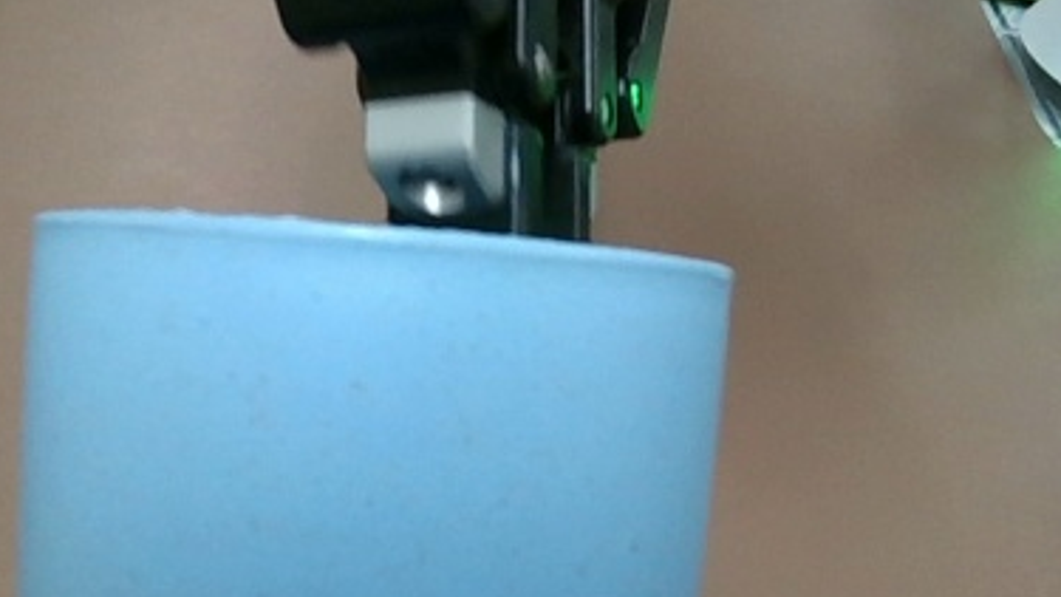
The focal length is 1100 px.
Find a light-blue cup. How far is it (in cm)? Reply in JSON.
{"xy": [369, 488], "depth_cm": 9.2}
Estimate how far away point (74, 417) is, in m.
0.099
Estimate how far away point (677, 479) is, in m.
0.107
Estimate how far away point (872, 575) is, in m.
0.539
